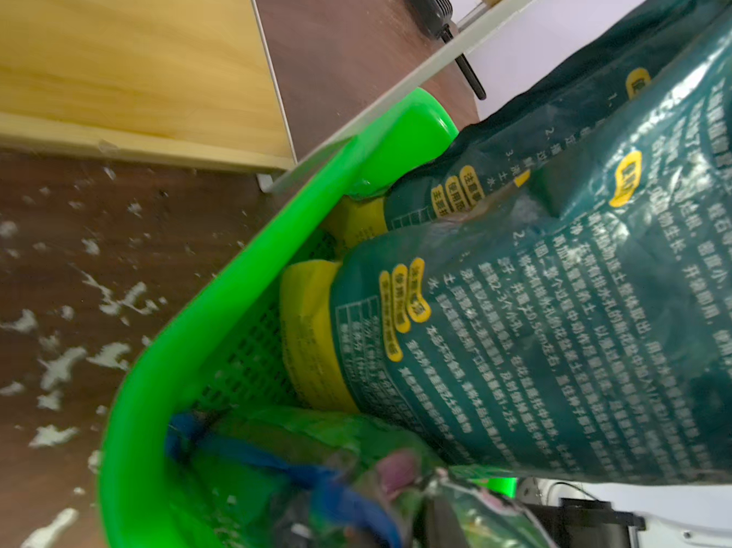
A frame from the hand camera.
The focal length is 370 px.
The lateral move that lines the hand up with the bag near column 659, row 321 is 9 centimetres to the right.
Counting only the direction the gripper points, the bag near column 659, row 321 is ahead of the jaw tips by 5 centimetres.
